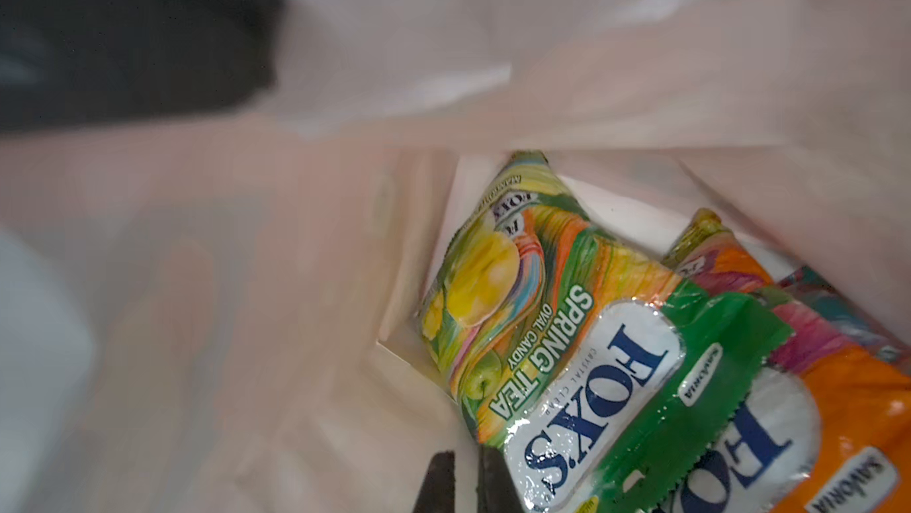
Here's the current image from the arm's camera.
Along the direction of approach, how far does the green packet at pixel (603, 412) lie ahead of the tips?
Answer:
5.3 centimetres.
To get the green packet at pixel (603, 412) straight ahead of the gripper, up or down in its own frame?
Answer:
Down.
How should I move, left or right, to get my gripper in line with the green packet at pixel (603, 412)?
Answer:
Right.
